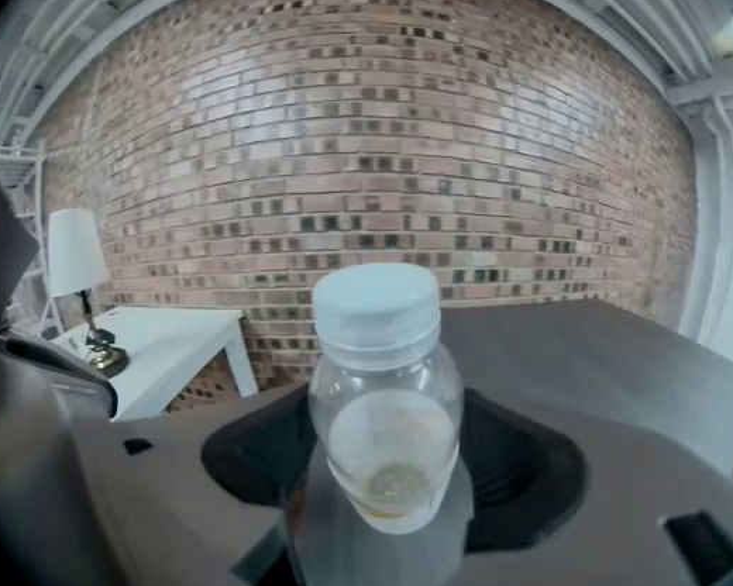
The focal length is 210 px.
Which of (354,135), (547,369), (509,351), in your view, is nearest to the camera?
(547,369)

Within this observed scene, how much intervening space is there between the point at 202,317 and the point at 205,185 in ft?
1.512

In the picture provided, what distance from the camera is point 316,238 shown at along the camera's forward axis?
656mm

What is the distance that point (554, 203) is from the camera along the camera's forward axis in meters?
0.594

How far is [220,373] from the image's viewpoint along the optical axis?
2.700 ft

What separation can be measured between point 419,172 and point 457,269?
0.345m

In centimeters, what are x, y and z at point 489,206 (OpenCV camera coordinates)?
(41.3, -29.3, 61.2)

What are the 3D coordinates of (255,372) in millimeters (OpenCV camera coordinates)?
(-462, 331, 815)

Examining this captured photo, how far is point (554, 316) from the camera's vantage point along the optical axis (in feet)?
1.880

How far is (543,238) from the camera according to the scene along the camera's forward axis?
63.6 centimetres

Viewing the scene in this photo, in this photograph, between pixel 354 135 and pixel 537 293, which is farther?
pixel 537 293

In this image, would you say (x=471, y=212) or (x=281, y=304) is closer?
(x=471, y=212)

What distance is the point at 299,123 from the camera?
54.4 cm

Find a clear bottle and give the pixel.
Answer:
[386, 420]

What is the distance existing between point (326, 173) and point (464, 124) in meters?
0.483

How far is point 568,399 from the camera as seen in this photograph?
0.260m

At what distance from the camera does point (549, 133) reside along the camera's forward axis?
0.511 meters

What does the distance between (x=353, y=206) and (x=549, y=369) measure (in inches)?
26.40
